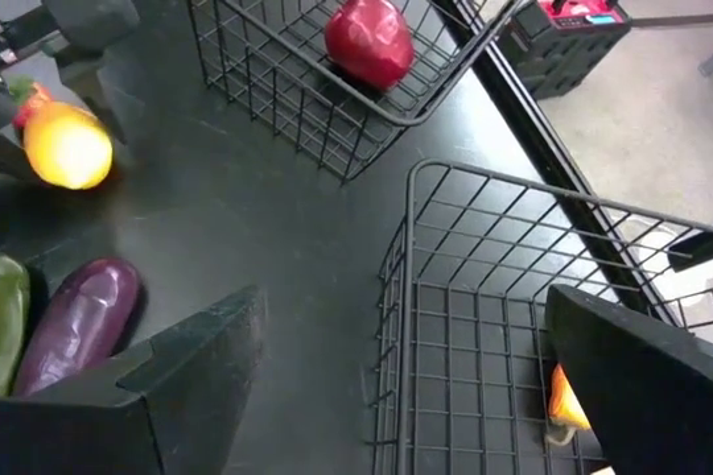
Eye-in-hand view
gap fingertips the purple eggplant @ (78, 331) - 23.0 centimetres
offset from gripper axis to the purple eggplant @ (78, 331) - left: 18.2 centimetres; down: 8.2 centimetres
